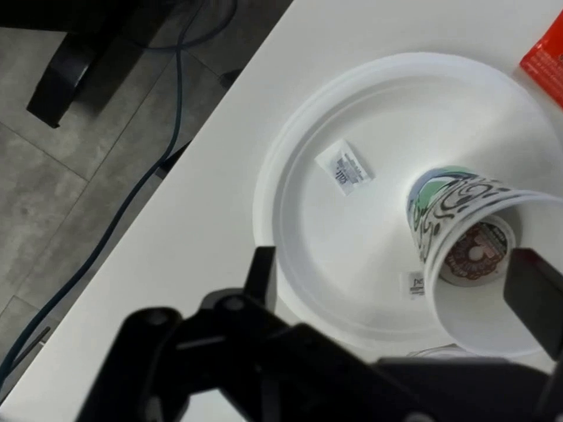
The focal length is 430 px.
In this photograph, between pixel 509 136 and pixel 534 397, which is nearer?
pixel 534 397

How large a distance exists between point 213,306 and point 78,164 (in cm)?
128.5

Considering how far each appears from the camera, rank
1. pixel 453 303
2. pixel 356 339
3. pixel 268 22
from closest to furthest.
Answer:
pixel 453 303
pixel 356 339
pixel 268 22

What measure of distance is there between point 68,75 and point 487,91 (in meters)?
1.029

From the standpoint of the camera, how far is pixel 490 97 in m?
0.284

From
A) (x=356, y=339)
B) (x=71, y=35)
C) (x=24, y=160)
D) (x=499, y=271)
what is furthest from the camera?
(x=24, y=160)

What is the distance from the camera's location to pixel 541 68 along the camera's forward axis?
28.8 cm

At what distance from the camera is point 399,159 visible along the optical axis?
1.024 feet

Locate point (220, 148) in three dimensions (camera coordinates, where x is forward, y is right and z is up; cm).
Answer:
(31.7, -4.4, 4.5)

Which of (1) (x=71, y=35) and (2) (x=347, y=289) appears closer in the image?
(2) (x=347, y=289)

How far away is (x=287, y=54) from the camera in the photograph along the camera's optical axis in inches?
11.60

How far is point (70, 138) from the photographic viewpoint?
123.9 centimetres

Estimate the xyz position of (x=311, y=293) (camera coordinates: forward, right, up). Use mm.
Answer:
(338, 24, -65)

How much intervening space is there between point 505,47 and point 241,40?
3.118 feet

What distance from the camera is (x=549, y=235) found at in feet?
0.800

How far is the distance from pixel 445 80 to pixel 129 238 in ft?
0.851

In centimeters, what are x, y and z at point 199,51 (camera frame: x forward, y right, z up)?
(115.1, -21.5, 42.0)

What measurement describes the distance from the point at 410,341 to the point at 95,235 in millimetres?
1200

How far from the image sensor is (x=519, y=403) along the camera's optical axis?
8.1 centimetres

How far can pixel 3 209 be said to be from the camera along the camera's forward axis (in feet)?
4.333

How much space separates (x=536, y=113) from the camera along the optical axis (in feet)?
0.926

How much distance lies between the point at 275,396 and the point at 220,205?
24.3 cm

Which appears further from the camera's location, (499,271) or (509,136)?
(509,136)
